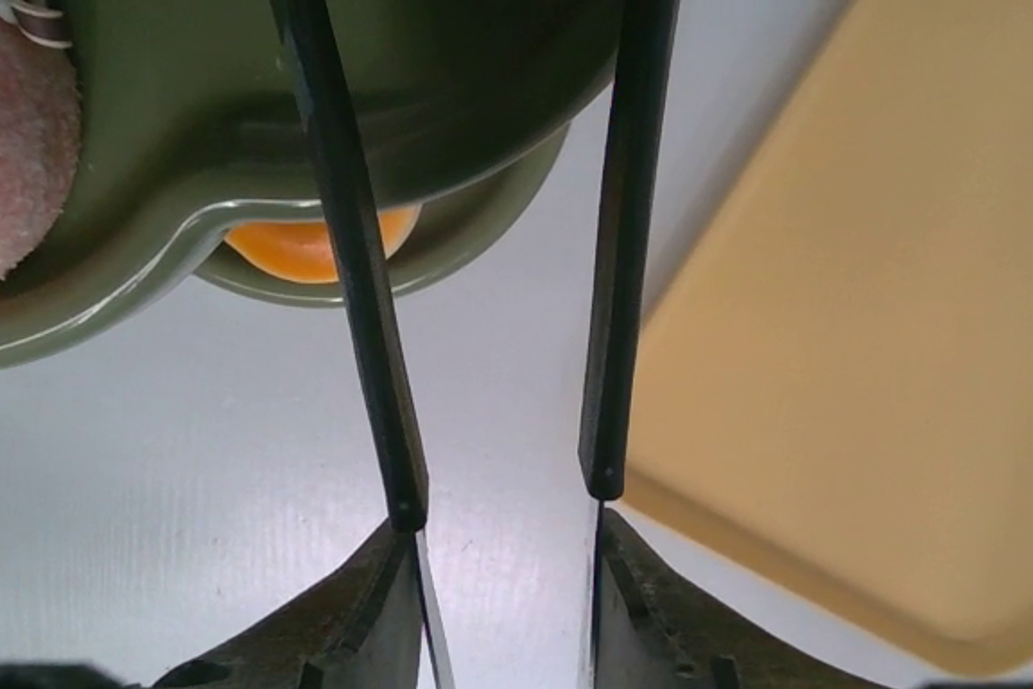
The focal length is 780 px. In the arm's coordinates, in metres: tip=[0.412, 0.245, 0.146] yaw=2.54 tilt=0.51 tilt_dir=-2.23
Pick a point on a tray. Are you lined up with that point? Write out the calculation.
Tray: at (954, 363)
Spot straight below the gripper: (497, 336)
Gap right in the image ≈ 0.169 m
Gap up in the image ≈ -0.010 m
Image right, in the arm's axes = (cos(yaw), sin(yaw)) = (cos(2.54), sin(2.54)) = (-0.824, 0.566)
Image up, in the arm's axes = (-sin(yaw), cos(yaw)) = (-0.566, -0.824)
Move = gap right × image right + gap up × image up = 0.169 × (-0.824, 0.566) + (-0.010) × (-0.566, -0.824) = (-0.134, 0.104) m
Target = tip + move = (0.412, 0.245) + (-0.134, 0.104) = (0.278, 0.349) m
Length of the move = √((-0.134)² + 0.104²) = 0.170 m
Lined up (within 0.02 m)? 0.170 ≥ 0.02, so no
